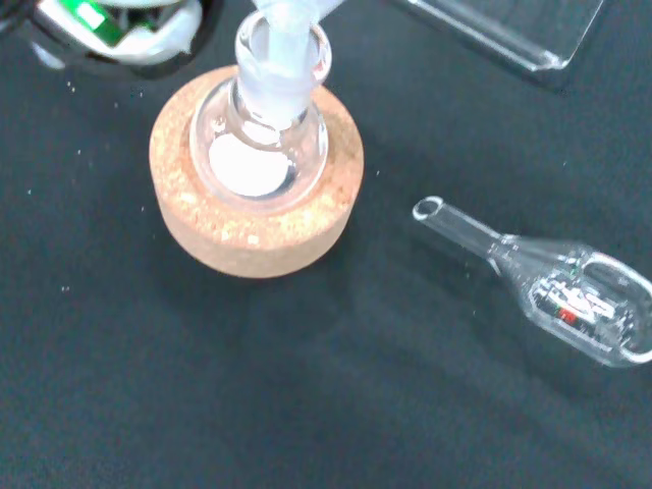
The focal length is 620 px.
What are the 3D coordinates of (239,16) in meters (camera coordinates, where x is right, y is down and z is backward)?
(-0.042, -0.108, -0.296)

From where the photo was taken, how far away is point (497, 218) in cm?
27.2

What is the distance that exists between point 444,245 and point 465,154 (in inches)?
1.89

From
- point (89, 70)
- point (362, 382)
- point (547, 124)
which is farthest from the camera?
point (547, 124)

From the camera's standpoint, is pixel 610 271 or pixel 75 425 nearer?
pixel 75 425

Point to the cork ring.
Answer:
[255, 229]

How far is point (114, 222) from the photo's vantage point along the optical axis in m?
0.244

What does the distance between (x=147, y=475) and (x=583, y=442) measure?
159 mm

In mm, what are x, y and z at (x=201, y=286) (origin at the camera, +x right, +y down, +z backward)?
(-49, 16, -239)

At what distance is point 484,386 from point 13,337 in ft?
0.567

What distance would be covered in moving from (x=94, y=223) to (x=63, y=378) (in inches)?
2.37

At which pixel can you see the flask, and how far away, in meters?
[263,143], 0.213 meters

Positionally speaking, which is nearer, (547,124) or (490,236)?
(490,236)

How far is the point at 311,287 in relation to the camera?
0.246 metres

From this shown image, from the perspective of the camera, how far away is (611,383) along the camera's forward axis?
24.9cm

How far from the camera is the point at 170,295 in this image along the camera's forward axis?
0.236 meters

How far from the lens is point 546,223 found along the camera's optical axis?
275 mm

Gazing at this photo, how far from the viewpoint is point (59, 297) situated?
0.229 m

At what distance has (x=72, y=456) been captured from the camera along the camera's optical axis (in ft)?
0.683
